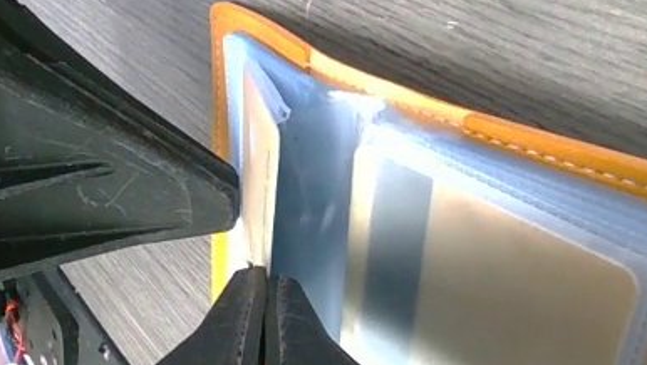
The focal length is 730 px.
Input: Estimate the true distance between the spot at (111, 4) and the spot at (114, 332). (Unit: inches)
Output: 6.1 inches
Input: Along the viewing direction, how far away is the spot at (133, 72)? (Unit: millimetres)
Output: 254 millimetres
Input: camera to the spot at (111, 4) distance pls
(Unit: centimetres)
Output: 25.5 centimetres
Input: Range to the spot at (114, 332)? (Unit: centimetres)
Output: 33.1 centimetres
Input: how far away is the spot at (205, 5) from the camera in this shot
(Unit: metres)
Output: 0.208 metres
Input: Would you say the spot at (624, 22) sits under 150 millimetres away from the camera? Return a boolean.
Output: true
